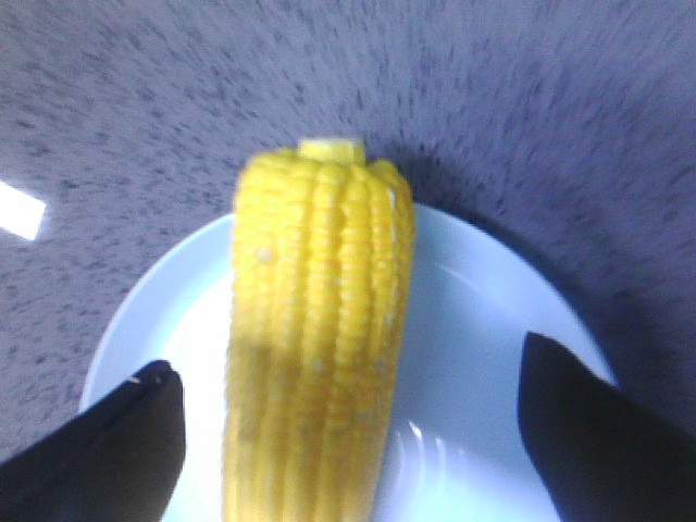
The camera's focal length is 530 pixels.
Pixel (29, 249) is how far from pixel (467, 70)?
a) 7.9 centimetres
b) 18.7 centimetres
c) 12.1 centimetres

b

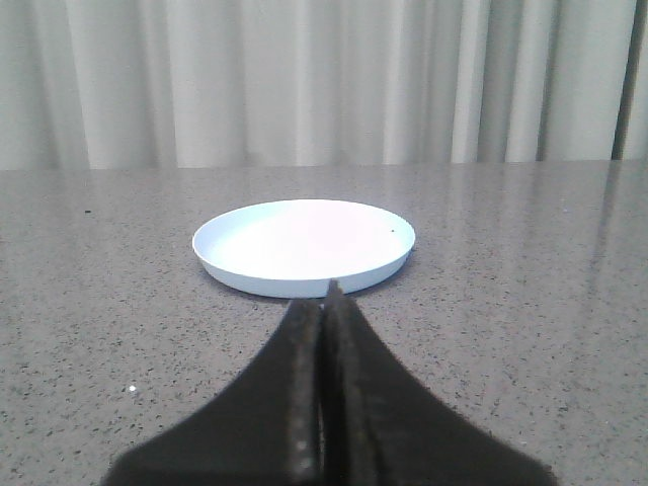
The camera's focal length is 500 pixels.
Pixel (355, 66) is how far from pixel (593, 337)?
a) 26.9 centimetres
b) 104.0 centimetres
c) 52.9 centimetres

c

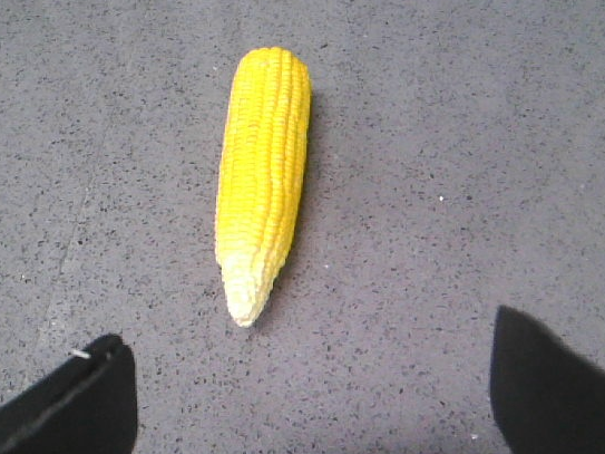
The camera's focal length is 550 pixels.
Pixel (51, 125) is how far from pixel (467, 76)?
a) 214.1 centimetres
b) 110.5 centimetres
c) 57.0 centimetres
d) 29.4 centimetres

d

